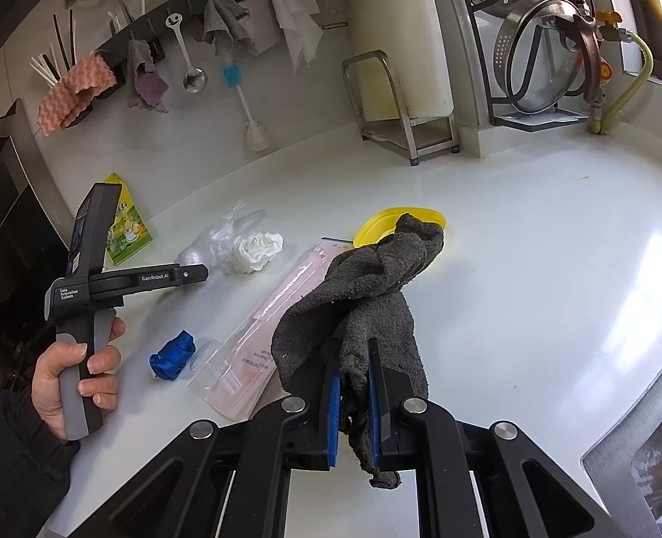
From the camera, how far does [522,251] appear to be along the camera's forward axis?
19.5 centimetres

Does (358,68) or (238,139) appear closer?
(358,68)

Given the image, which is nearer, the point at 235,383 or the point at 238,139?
the point at 235,383

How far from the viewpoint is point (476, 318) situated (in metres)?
0.168

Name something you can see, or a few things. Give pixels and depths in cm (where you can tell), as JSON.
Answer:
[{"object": "dark grey cloth", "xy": [369, 290], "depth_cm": 12.2}, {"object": "long pink plastic wrapper", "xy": [265, 333]}, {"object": "blue crumpled scrap", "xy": [172, 361], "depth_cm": 20.3}]

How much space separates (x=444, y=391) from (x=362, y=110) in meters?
0.515

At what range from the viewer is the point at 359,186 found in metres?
0.373

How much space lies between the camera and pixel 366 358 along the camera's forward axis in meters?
0.105

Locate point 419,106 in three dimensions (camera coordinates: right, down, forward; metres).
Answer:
(0.101, -0.195, 0.298)

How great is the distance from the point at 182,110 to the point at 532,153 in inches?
23.52

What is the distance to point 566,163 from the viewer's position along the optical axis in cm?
27.3

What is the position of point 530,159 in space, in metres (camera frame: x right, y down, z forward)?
(0.262, -0.151, 0.303)

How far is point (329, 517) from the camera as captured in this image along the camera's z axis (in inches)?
4.14

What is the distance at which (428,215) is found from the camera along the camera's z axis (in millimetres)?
244

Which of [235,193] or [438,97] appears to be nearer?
[438,97]

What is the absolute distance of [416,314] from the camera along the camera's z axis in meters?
0.188

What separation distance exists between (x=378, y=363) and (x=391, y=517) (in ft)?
0.274

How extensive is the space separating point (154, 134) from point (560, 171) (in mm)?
674
